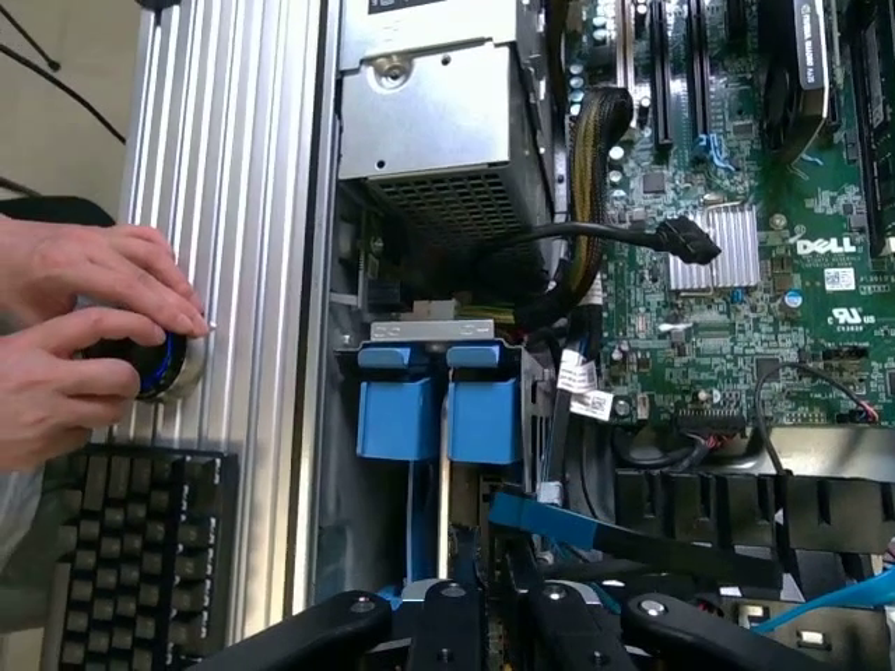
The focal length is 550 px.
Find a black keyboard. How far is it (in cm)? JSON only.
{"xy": [141, 579], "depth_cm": 34.7}
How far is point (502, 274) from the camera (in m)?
0.29
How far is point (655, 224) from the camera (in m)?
0.31
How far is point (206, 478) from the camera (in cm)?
35.5
